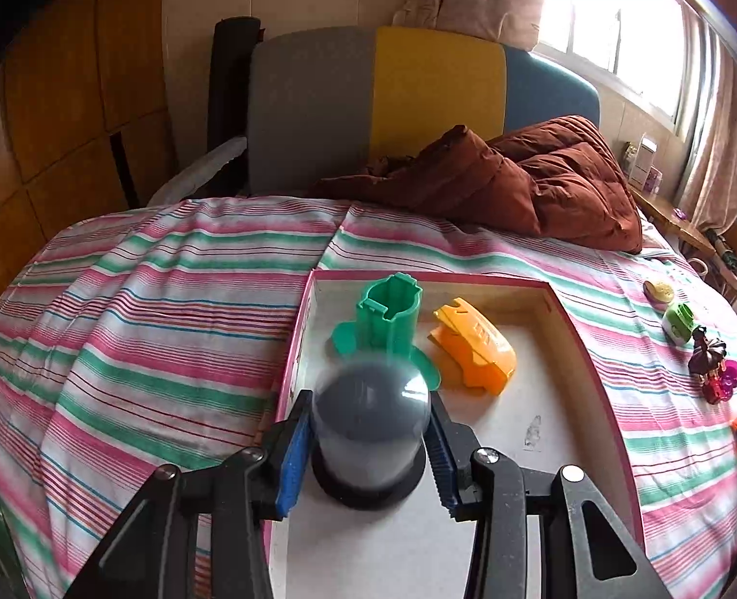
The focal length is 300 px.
How much farther away does the spot at (473,323) sit than the spot at (284,426)? Roughly is fine.
0.09 m
Check whether the distance from the camera to the spot at (497,221) exceeds 0.6 m.
No
How far is the spot at (557,355) to the spot at (271,200)? Roughly is fine.
0.36 m
How far away from the viewer does the spot at (151,418) sit? Roughly is fine.
0.15 m
